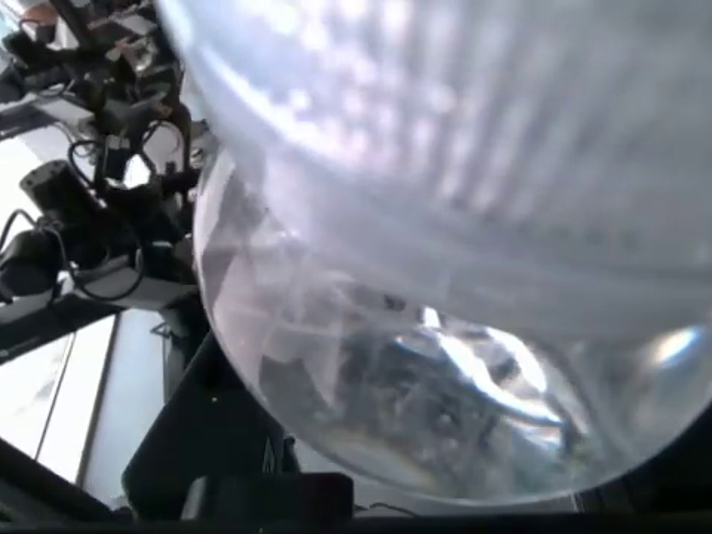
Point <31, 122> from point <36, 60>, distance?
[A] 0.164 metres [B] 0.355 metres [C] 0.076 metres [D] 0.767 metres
[A] 0.164 metres
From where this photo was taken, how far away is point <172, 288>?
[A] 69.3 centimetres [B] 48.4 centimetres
[A] 69.3 centimetres
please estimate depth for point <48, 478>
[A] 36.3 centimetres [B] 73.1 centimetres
[A] 36.3 centimetres
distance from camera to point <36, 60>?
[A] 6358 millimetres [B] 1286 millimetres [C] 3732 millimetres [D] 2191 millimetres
[B] 1286 millimetres
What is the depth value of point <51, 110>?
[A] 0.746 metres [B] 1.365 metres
[B] 1.365 metres
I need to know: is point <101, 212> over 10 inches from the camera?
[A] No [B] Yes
[B] Yes
